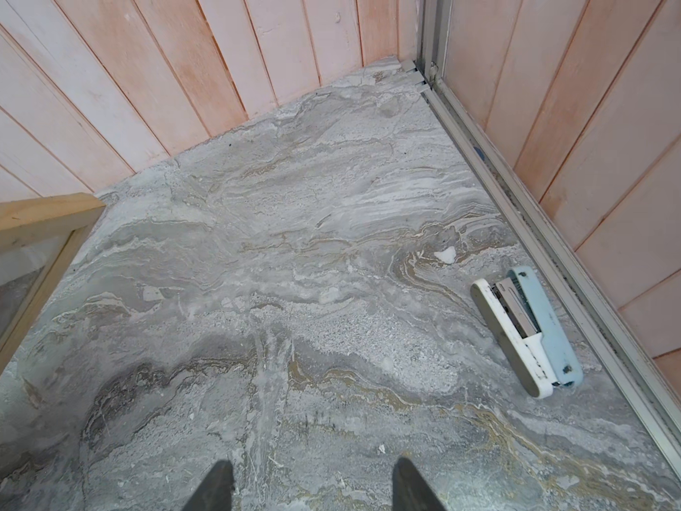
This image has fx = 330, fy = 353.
Query: remaining end effector advance to the pale stapler near x=512, y=302 in m?
Result: 0.195
Query: Relative to the gripper, is the pale stapler near x=512, y=302 on the left? Return a boolean.
Result: false
